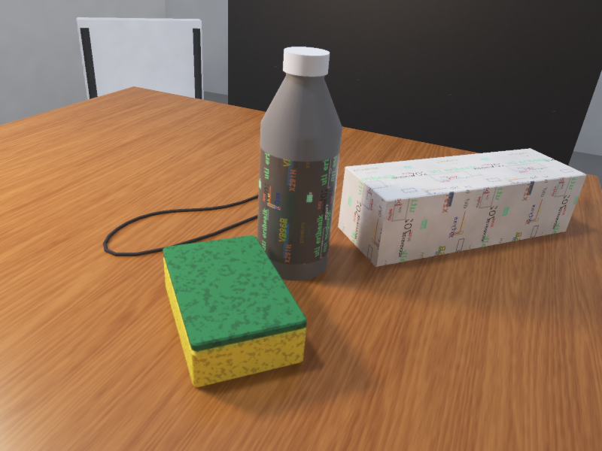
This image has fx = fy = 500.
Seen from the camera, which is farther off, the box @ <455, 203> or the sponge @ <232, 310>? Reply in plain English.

The box is farther.

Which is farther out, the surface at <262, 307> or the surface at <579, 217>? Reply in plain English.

The surface at <579, 217>, I'd say.

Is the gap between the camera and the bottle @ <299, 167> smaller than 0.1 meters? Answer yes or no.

No

